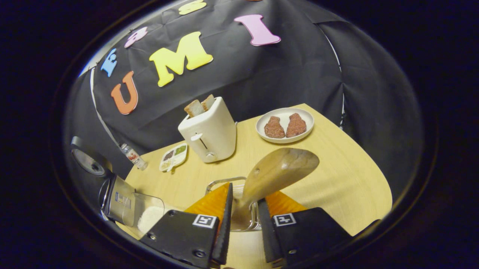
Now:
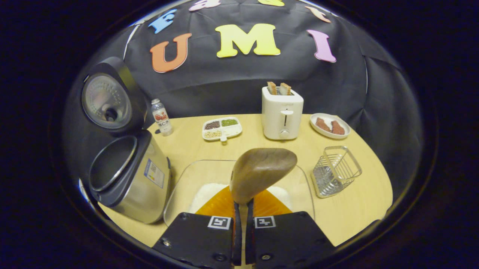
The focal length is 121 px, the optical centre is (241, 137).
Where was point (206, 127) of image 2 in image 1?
[164, 158]
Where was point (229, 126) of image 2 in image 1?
[179, 153]
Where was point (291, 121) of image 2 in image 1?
[209, 143]
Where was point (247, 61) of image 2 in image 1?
[186, 80]
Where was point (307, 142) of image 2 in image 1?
[246, 156]
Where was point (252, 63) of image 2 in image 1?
[191, 80]
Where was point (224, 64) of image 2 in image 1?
[168, 90]
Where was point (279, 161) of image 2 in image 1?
moved
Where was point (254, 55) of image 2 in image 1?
[189, 72]
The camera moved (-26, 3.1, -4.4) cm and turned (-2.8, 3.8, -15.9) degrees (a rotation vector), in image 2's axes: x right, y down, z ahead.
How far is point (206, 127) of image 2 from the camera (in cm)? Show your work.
Match in image 1: (164, 158)
Lens distortion: too large to triangulate
Depth by eye ~ 51.3 cm
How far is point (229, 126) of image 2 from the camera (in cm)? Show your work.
Match in image 1: (179, 153)
Lens distortion: too large to triangulate
Depth by eye ~ 49.7 cm
